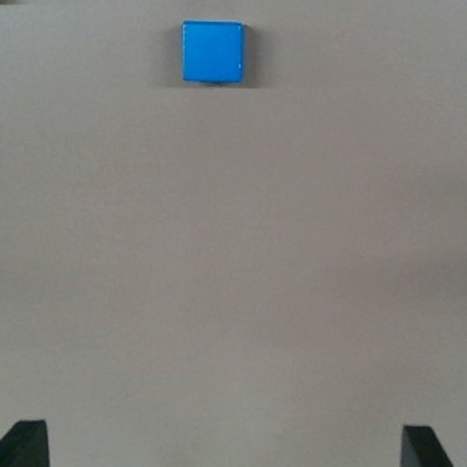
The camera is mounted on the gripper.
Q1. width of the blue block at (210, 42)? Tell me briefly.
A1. 2.0 inches, roughly.

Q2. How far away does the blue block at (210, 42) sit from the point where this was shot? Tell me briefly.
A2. The depth is 20.1 inches.

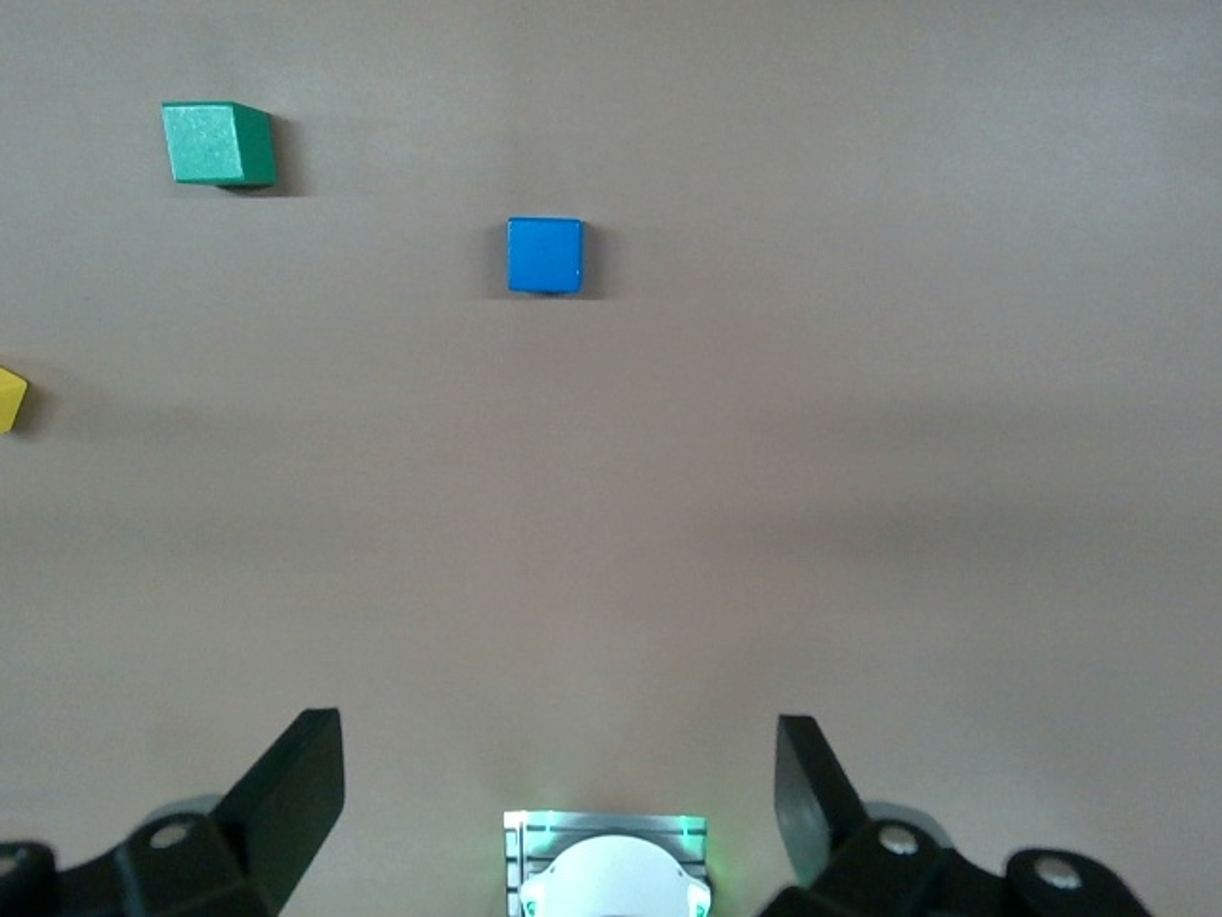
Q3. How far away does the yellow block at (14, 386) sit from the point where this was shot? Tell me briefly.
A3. The depth is 22.9 inches.

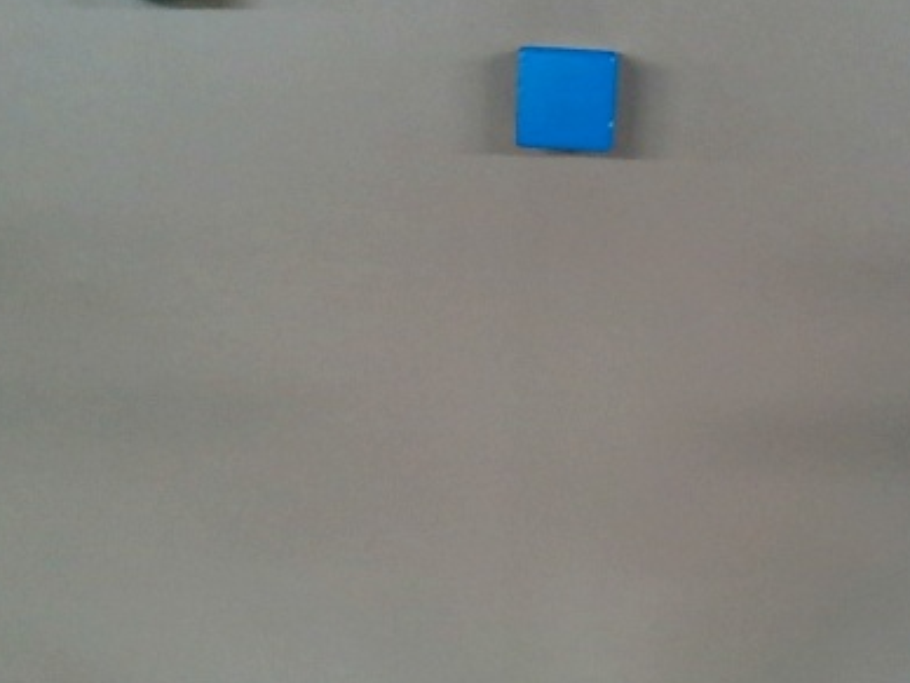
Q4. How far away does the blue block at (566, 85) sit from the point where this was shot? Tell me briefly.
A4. The depth is 18.2 inches.

